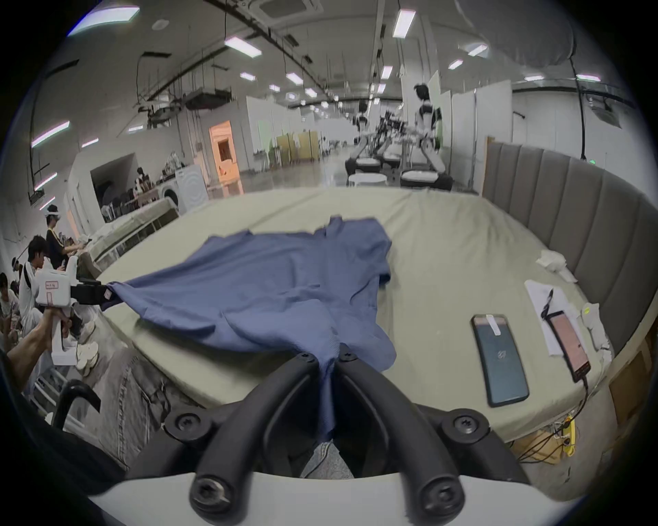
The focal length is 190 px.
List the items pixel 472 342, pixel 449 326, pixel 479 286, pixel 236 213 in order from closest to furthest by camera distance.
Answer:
pixel 472 342 → pixel 449 326 → pixel 479 286 → pixel 236 213

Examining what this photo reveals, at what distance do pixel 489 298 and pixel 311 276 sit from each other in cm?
36.2

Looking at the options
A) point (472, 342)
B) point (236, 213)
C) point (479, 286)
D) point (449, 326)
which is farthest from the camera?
point (236, 213)

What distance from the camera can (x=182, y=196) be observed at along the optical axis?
2149 mm

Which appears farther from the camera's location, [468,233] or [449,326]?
[468,233]

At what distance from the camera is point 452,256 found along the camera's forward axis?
1.391 ft

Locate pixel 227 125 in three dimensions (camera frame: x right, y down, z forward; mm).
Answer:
(-3771, -5091, 5375)

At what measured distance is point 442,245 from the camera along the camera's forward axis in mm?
470

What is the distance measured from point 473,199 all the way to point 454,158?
3.177 m

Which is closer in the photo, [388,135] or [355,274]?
[355,274]

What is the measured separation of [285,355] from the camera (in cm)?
24.1

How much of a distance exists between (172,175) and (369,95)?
282.89 inches

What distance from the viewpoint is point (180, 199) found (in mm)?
2170

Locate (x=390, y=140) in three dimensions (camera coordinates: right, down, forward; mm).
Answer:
(1486, -2979, 3986)

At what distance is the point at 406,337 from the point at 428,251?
10.60 inches

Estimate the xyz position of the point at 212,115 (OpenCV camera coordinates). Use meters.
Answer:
(-4.460, -5.649, 5.090)

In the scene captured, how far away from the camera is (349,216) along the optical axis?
67.3cm

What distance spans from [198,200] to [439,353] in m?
3.318

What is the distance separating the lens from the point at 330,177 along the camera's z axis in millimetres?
4012

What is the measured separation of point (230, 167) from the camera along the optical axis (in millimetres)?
6315

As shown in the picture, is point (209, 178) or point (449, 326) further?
point (209, 178)

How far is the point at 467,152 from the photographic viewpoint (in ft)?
7.938

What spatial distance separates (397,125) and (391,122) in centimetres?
8.1
